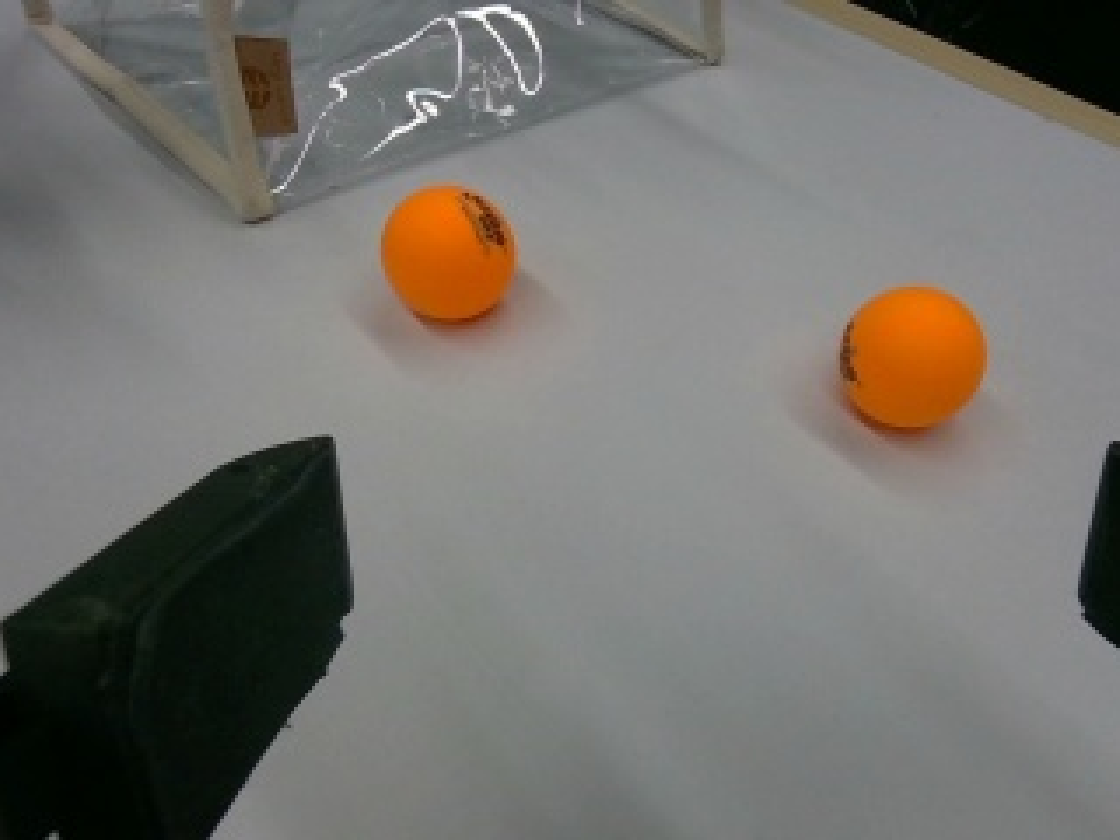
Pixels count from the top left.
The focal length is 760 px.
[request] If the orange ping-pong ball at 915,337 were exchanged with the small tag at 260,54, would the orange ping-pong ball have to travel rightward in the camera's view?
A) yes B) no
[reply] B) no
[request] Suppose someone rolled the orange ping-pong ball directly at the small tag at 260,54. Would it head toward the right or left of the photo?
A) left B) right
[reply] A) left
